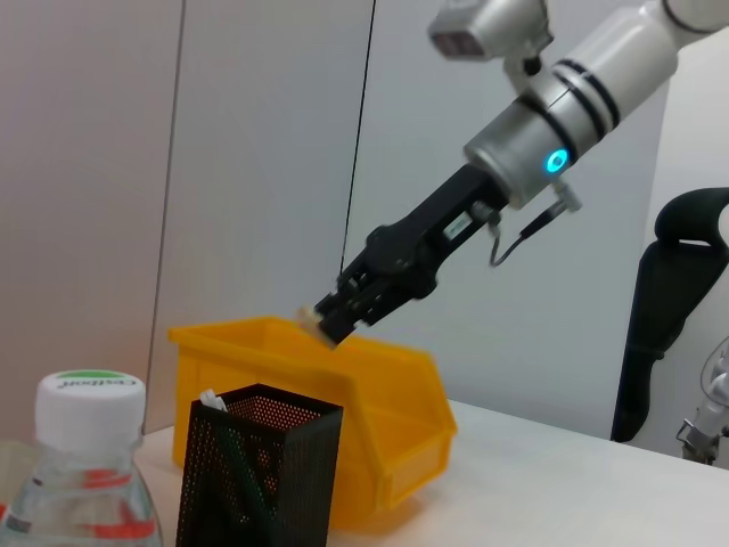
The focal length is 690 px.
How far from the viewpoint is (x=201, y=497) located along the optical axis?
43.0 centimetres

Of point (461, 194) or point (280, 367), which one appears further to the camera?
point (280, 367)

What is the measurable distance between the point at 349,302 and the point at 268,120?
14.88 inches

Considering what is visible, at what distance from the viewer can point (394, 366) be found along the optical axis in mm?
623

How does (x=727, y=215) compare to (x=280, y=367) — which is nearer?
(x=280, y=367)

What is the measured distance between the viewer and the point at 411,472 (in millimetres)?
540

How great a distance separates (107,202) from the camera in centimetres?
58.1

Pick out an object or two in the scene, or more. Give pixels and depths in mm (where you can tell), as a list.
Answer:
- eraser [313,321]
- holder [262,467]: 409 mm

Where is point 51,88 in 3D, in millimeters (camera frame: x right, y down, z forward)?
(-223, -138, 513)

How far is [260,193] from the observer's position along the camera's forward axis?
0.785m

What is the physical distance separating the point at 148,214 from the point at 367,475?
305mm

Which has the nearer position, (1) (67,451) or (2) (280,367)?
(1) (67,451)

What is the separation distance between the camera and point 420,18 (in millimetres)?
952

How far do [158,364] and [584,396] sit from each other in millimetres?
561

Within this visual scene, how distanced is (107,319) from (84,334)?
0.084ft

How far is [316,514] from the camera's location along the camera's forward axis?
45.1 cm

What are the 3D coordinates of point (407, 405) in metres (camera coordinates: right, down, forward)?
(0.045, 0.115, 0.623)

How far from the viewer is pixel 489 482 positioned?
2.172 ft
